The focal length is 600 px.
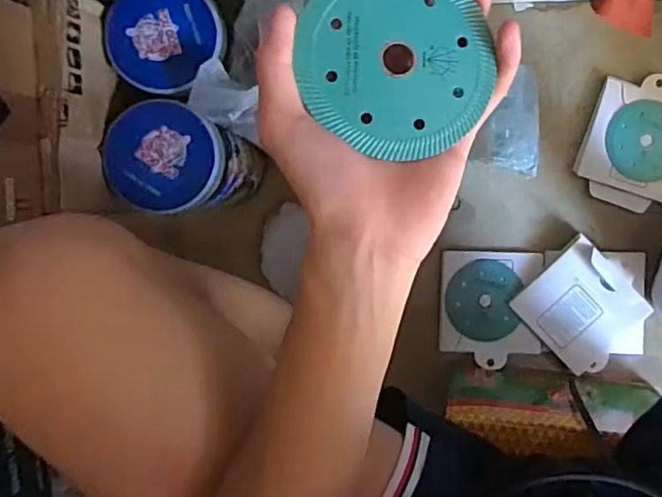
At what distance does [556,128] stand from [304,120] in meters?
0.521

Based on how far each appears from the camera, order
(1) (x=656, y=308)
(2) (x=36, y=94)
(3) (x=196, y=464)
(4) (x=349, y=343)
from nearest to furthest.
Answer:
(4) (x=349, y=343), (3) (x=196, y=464), (2) (x=36, y=94), (1) (x=656, y=308)

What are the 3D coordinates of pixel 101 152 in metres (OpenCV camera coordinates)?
(-0.220, -0.102, 0.668)

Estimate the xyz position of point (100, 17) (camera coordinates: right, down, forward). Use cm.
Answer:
(-22.4, -23.9, 66.0)

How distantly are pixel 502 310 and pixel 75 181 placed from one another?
1.613 ft

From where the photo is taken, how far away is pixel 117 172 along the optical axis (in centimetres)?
67.4

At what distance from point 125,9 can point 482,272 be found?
49.2cm

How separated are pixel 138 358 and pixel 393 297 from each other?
139 mm

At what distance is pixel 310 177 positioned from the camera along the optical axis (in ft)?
0.946

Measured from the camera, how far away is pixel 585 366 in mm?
726

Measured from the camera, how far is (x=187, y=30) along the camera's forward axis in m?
0.635

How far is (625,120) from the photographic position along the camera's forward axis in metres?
0.676

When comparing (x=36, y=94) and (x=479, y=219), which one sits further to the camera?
(x=479, y=219)

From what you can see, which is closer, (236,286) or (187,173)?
(236,286)

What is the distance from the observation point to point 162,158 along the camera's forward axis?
659 mm

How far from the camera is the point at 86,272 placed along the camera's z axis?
34.5 cm

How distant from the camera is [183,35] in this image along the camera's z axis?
0.637 m

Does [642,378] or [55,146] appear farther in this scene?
[642,378]

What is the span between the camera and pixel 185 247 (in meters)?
0.832

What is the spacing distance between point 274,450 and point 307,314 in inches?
2.81

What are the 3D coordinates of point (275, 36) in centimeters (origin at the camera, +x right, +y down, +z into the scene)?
(-2.4, -10.3, 29.4)

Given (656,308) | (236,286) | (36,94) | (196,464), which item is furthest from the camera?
(656,308)

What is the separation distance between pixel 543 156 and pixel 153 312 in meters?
0.527
